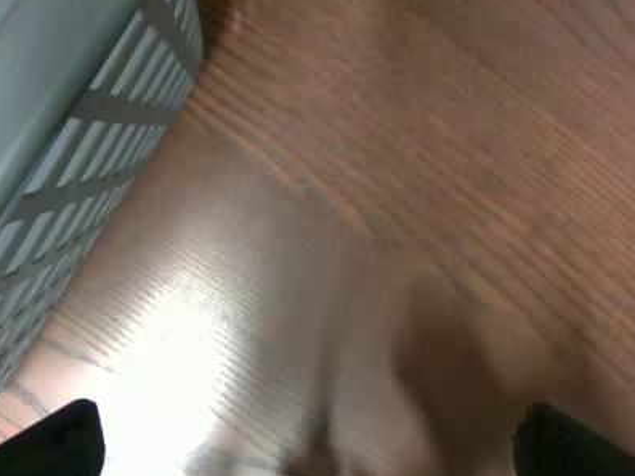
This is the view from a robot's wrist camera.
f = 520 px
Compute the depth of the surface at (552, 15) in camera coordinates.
36.3 centimeters.
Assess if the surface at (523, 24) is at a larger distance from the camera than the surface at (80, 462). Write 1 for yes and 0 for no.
1
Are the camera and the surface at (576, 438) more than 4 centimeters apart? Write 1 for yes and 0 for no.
1
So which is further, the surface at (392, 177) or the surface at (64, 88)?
The surface at (392, 177).
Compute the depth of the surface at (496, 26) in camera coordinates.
36.2 centimeters.
